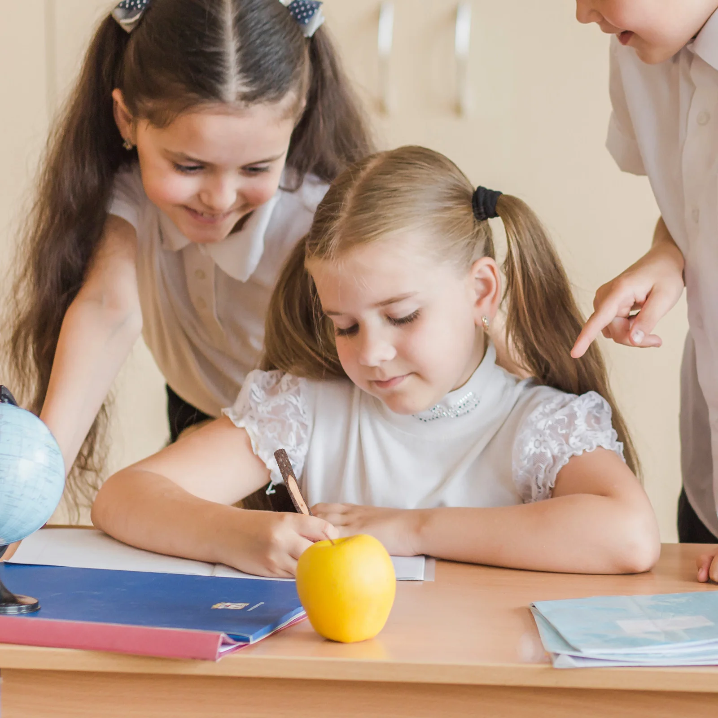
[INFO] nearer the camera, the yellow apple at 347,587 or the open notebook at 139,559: yellow apple
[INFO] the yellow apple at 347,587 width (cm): 7.3
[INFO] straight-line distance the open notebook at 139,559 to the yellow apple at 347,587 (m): 0.259
